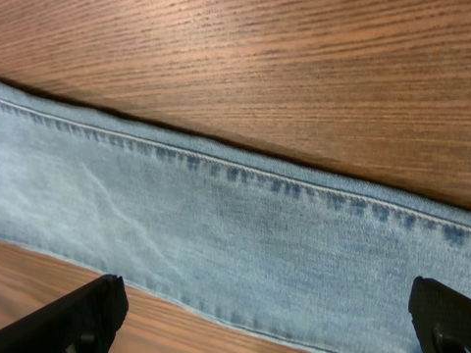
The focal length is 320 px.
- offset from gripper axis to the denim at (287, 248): right by 1.2 cm, down by 5.4 cm
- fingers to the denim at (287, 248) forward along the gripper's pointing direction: 9.2 cm
